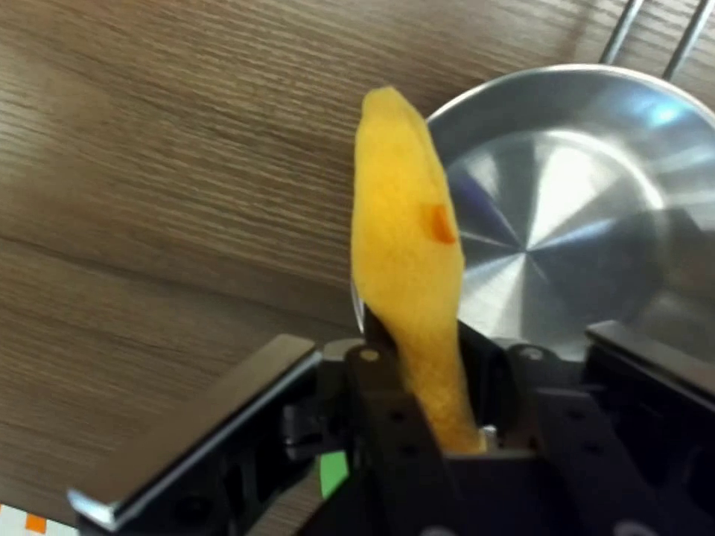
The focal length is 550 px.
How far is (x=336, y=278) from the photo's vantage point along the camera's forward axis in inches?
9.06

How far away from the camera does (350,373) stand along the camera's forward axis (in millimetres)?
119

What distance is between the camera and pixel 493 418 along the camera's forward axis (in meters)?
0.14

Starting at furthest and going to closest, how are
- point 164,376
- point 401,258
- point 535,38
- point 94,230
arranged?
point 164,376, point 94,230, point 535,38, point 401,258

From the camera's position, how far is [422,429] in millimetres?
91

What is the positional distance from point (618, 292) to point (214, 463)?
0.589 feet

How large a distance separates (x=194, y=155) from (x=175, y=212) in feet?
0.08

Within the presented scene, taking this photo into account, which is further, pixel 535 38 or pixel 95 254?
pixel 95 254

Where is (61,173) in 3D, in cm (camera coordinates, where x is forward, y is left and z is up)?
(22.1, 12.5, 4.0)

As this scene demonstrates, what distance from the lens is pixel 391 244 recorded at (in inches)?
5.69

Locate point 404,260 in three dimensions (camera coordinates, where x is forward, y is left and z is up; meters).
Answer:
(0.144, -0.012, 0.002)

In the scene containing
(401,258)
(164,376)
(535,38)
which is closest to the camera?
(401,258)

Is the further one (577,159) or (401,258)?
(577,159)

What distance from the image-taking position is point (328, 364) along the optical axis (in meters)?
0.13

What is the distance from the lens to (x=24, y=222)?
0.751ft

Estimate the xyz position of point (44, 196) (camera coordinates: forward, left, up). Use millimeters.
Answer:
(225, 134, 31)

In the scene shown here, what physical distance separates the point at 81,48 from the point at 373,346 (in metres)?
0.17

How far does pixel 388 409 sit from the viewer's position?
97 millimetres

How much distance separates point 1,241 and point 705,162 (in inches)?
10.95

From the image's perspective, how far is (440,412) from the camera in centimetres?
13.9

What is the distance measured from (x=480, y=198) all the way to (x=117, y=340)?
0.562 feet

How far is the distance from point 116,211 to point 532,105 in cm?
16.9
